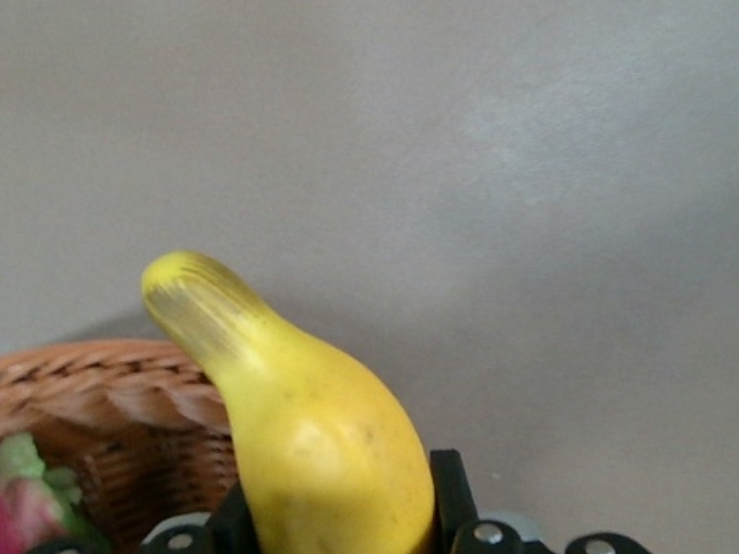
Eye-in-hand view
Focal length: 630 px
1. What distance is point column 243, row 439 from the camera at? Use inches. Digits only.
4.8
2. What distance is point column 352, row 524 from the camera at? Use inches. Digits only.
4.5
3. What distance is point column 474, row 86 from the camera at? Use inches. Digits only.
11.0
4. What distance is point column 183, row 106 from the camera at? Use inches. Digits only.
10.9
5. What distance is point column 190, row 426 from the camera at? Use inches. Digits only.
9.1
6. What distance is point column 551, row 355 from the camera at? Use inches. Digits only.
10.9
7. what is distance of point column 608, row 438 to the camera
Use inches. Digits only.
10.8
